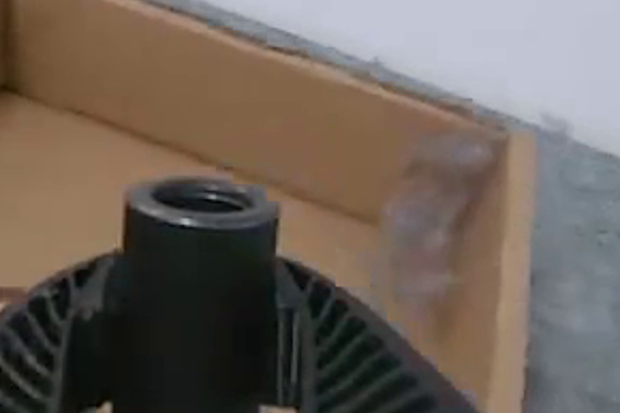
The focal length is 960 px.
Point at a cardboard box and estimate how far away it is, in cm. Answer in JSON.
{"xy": [255, 129], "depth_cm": 26.3}
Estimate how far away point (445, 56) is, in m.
0.365
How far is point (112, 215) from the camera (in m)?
0.244
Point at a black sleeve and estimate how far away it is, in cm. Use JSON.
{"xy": [189, 330], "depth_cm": 10.8}
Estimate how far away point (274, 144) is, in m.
0.263
